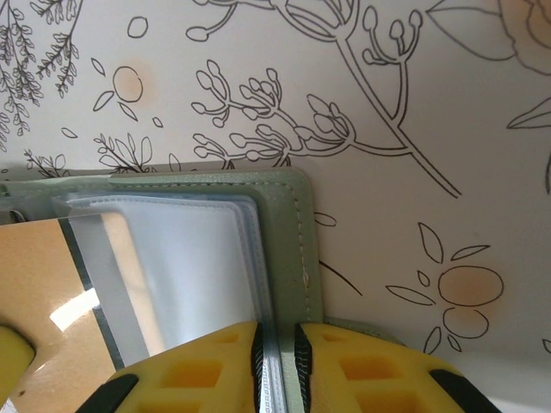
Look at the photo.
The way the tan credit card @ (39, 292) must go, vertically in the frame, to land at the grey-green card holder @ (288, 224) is up.
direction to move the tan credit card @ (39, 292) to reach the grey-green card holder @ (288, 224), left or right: right
